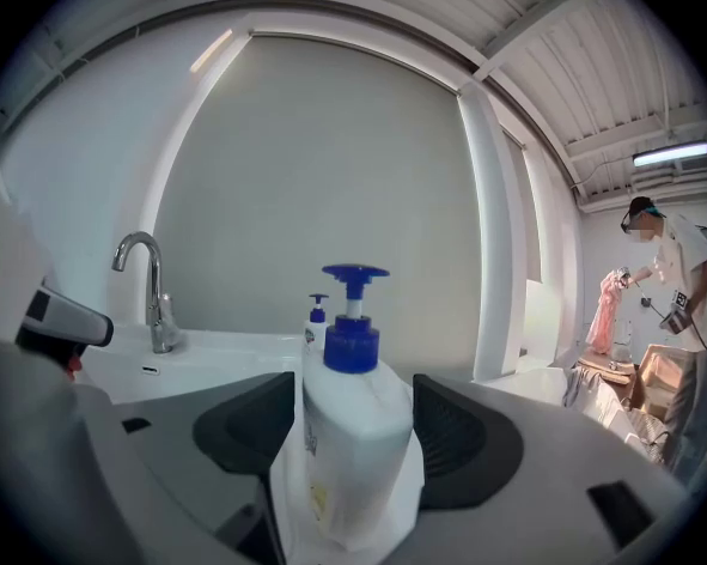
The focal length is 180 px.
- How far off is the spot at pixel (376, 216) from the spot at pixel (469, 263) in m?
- ~0.597m
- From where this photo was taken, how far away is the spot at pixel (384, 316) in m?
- ~0.725m
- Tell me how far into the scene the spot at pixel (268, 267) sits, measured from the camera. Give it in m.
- ~0.584m
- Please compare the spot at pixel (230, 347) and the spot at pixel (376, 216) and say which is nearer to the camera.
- The spot at pixel (230, 347)
